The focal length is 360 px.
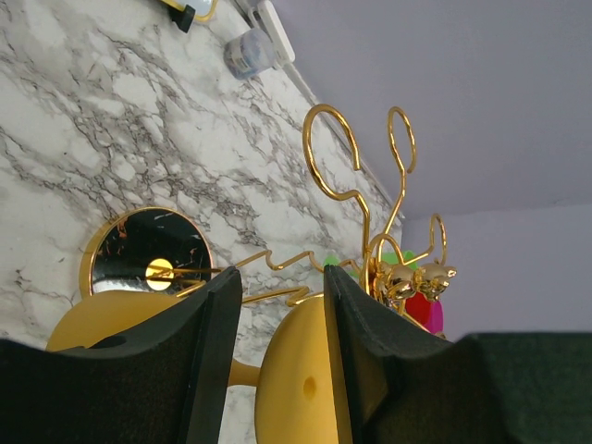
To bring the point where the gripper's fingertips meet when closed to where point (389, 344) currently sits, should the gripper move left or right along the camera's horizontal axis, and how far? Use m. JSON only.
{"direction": "right", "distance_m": 0.024}

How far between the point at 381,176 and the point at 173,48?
64.4 centimetres

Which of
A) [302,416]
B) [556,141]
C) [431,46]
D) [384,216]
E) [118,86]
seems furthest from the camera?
[384,216]

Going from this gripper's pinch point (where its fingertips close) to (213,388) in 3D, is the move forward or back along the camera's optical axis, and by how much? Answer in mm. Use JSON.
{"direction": "back", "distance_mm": 53}

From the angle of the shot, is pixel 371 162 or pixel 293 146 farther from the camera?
pixel 371 162

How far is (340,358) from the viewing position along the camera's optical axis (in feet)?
0.31

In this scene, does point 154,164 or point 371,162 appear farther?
point 371,162

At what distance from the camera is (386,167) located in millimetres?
941

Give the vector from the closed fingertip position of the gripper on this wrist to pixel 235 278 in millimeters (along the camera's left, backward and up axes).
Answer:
(16, 20, 0)

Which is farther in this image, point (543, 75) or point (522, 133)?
point (522, 133)

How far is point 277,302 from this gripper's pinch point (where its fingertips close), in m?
0.47

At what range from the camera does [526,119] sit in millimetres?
706

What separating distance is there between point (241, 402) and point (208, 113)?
41.7 centimetres

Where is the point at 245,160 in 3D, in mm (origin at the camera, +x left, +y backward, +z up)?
(84, -567, 104)

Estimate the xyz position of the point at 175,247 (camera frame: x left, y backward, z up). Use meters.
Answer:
(0.146, -0.426, -0.024)

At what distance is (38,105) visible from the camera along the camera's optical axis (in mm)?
339

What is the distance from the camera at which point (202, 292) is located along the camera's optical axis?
0.11 meters

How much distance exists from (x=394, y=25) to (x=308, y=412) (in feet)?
2.04

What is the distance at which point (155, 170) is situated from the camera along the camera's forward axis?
0.44m

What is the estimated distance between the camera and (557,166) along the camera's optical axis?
803mm

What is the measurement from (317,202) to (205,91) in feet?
1.01

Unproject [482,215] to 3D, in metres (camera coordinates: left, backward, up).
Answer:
(-0.523, -1.031, 0.031)

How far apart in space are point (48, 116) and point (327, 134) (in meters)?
0.54

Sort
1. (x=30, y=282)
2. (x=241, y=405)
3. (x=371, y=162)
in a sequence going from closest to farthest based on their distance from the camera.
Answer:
(x=30, y=282)
(x=241, y=405)
(x=371, y=162)

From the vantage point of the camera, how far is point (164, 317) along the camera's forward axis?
9.0 cm

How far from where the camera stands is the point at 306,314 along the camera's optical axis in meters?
0.15

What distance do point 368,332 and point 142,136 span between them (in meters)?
0.42
